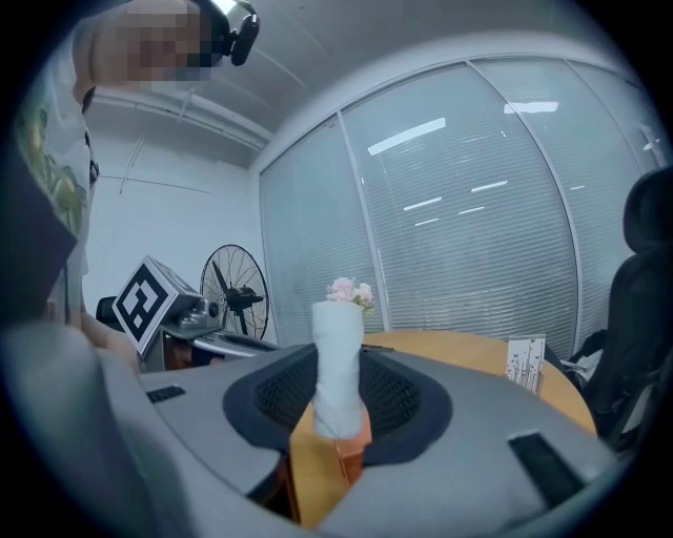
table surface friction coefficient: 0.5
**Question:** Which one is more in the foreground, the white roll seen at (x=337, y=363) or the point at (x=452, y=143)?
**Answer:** the white roll seen at (x=337, y=363)

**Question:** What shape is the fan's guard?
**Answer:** The fan's guard is round.

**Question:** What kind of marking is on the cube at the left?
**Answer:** It has a black and white square fiducial-style marker on it.

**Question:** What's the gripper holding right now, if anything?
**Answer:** a white roll

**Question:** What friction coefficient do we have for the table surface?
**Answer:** The table surface's friction coefficient is 0.5.

